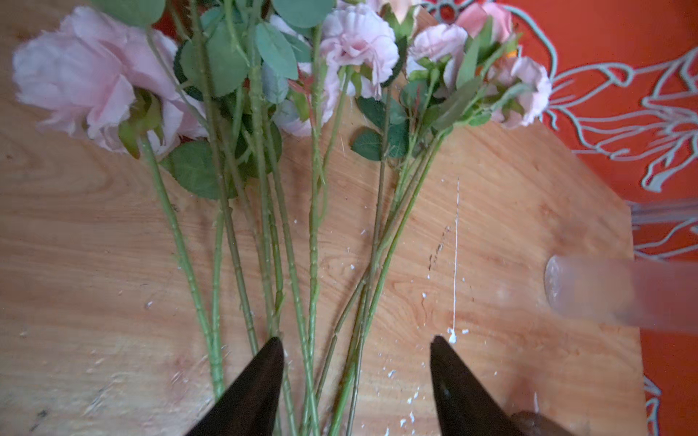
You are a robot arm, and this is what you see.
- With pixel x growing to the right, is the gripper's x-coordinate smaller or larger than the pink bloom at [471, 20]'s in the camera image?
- Smaller.
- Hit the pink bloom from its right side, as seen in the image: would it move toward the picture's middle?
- Yes.
